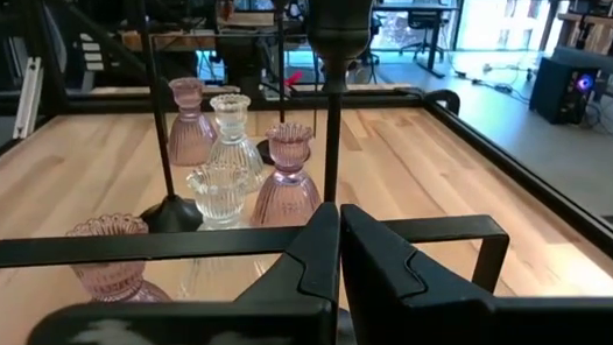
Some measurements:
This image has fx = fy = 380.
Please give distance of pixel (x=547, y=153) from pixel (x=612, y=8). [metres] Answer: 1.57 m
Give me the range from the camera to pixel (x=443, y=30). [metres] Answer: 4.95 m
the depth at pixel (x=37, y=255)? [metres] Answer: 0.13 m
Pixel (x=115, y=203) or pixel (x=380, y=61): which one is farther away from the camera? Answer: pixel (x=380, y=61)
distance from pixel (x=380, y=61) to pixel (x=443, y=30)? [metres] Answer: 0.90 m
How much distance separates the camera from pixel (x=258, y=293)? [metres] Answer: 0.06 m
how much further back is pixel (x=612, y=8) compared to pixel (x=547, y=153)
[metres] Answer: 0.43 m
